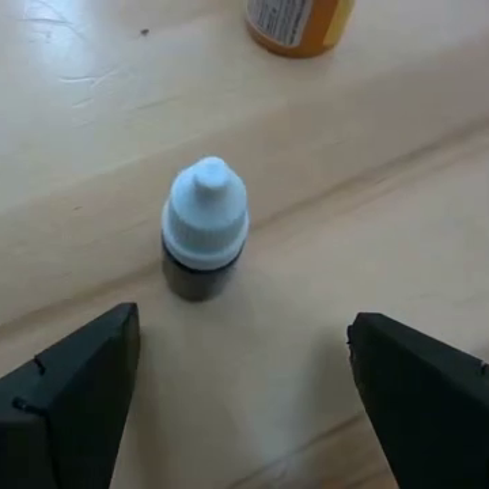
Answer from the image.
If you swept your eyes up from the bottom edge of the picture, which of the yellow bottle at <302, 22> or the small dark bottle at <203, 245> would you come to first? -> the small dark bottle
To switch this shot from landscape to portrait, suppose you rotate it a quarter turn to the left, counterclockwise. Would the small dark bottle at <203, 245> then sit below or above the yellow bottle at <302, 22>? -> below
If a gradient fades the image to black at its bottom edge, which of the yellow bottle at <302, 22> or the small dark bottle at <203, 245> would be dimmed more? -> the small dark bottle
Turn this picture upside down. Is the small dark bottle at <203, 245> then on the left or right of the yellow bottle at <302, 22>? -> right
